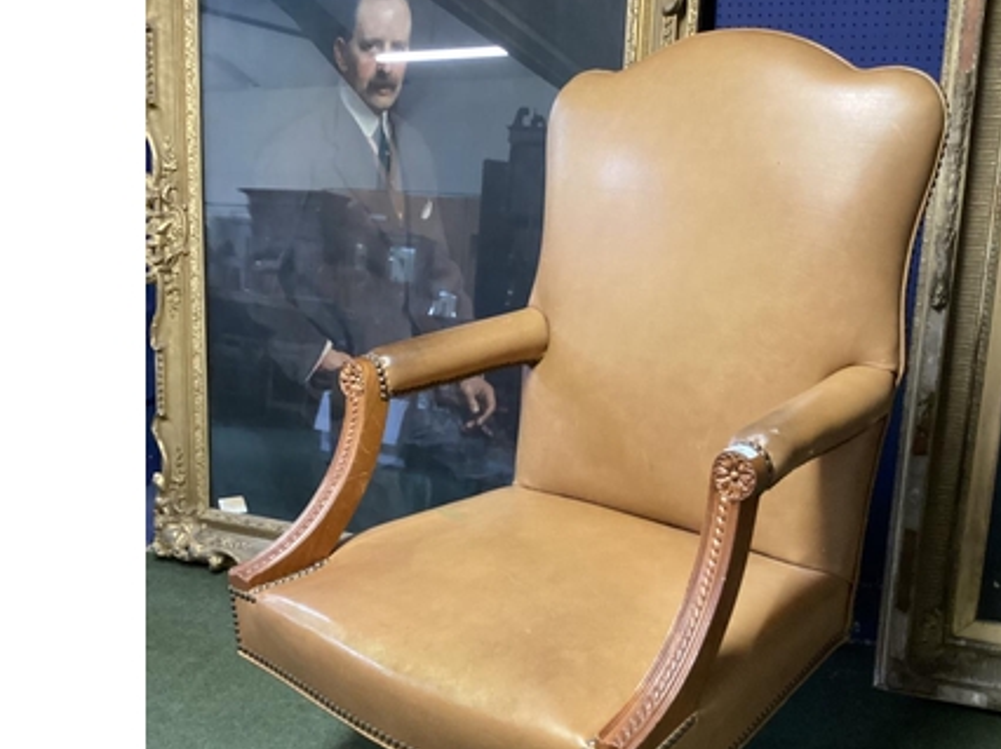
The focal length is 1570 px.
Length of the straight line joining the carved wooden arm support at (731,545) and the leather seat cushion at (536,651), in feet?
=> About 0.8 ft apart.
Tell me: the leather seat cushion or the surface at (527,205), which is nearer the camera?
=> The nearer one is the leather seat cushion.
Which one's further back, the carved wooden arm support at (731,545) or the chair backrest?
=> The chair backrest is deeper.
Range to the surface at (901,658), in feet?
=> Roughly 8.3 ft from the viewpoint.
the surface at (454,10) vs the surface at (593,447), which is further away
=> The surface at (454,10) sits farther back.
